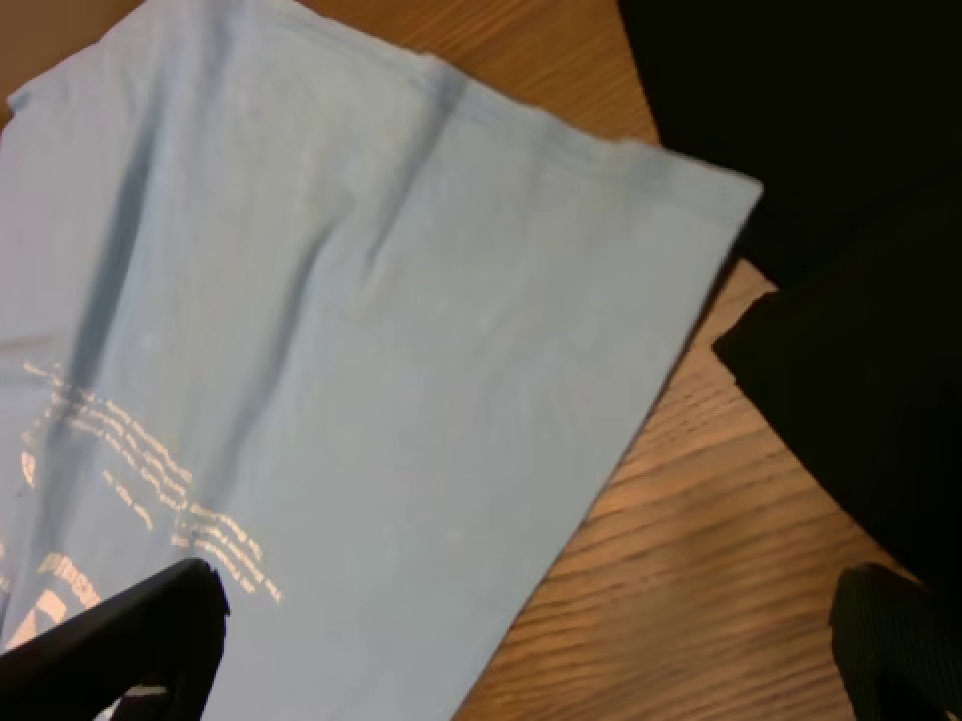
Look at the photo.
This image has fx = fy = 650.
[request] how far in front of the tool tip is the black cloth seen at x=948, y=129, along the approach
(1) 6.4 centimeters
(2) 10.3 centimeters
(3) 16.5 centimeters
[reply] 3
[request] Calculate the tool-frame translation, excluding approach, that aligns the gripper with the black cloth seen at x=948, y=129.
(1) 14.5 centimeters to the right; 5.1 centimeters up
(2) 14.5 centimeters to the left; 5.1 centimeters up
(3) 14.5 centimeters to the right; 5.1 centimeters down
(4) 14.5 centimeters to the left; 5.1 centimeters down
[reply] 1
